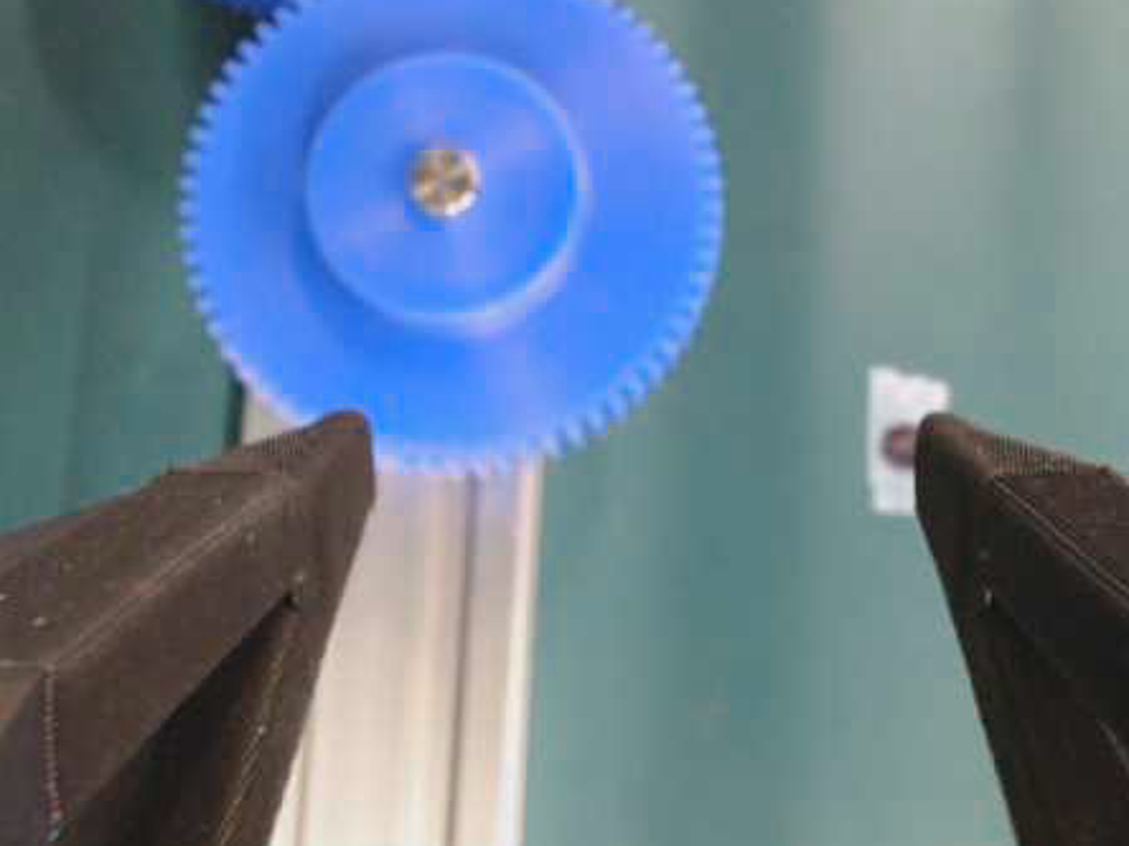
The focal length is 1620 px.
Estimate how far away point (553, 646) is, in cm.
34.9
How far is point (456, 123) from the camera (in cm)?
28.3
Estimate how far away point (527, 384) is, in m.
0.286
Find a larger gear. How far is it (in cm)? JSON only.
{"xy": [456, 204], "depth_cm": 27.8}
